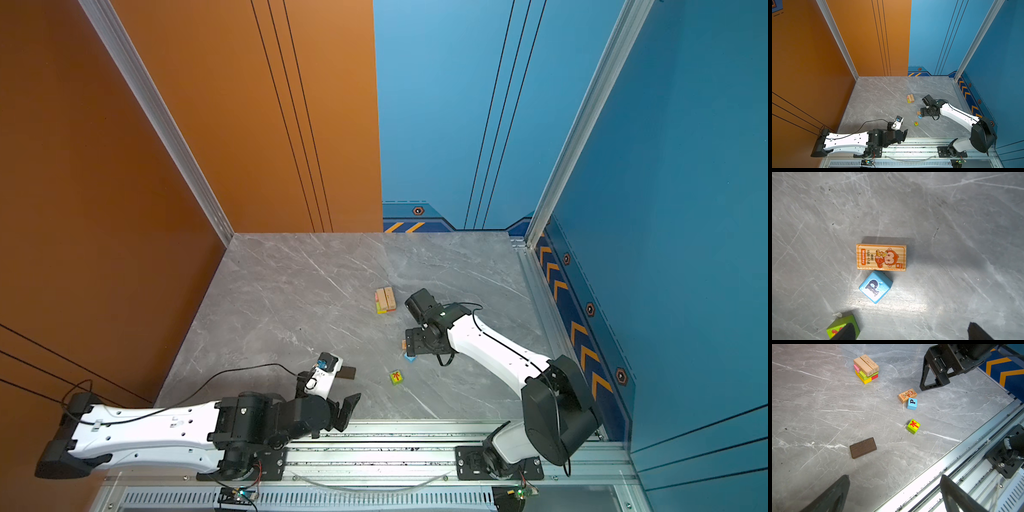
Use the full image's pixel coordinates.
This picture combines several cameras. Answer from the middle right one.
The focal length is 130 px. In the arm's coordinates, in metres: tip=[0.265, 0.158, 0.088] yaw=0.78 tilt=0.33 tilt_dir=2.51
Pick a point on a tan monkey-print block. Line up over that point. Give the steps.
Tan monkey-print block: pixel (881, 257)
Spot straight below the gripper: (913, 289)
Offset right in the picture ≈ -0.037 m
Offset up in the picture ≈ 0.044 m
Picture right, in the arm's axes = (cos(yaw), sin(yaw)) = (cos(0.78), sin(0.78)) = (0.711, 0.703)
Picture up, in the arm's axes = (-sin(yaw), cos(yaw)) = (-0.703, 0.711)
Move = offset right * picture right + offset up * picture up = -0.037 * (0.711, 0.703) + 0.044 * (-0.703, 0.711) = (-0.057, 0.005) m
New position = tip + move = (0.265, 0.158) + (-0.057, 0.005) = (0.208, 0.163) m
Length of the move = sqrt((-0.057)^2 + 0.005^2) = 0.057 m
Lined up already (within 0.02 m)? 0.057 >= 0.02, so no
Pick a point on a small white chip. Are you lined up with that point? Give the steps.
Small white chip: pixel (837, 314)
Spot straight below the gripper: (913, 289)
Offset right in the picture ≈ -0.107 m
Offset up in the picture ≈ -0.037 m
Picture right, in the arm's axes = (cos(yaw), sin(yaw)) = (cos(0.78), sin(0.78)) = (0.711, 0.703)
Picture up, in the arm's axes = (-sin(yaw), cos(yaw)) = (-0.703, 0.711)
Move = offset right * picture right + offset up * picture up = -0.107 * (0.711, 0.703) + (-0.037) * (-0.703, 0.711) = (-0.050, -0.102) m
New position = tip + move = (0.265, 0.158) + (-0.050, -0.102) = (0.215, 0.056) m
Length of the move = sqrt((-0.050)^2 + (-0.102)^2) = 0.114 m
Lined up (within 0.02 m)? 0.114 >= 0.02, so no
